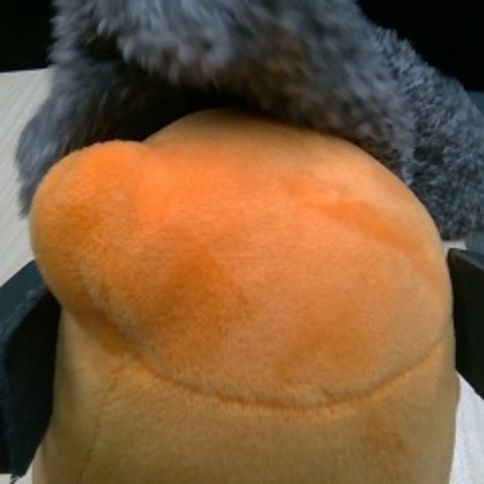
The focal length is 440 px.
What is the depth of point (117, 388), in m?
0.061
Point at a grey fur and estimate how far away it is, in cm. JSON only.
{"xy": [156, 59], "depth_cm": 8.4}
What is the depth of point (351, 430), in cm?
6.1
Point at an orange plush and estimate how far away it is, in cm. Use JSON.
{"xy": [238, 247], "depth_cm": 6.1}
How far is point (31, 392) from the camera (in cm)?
6.9
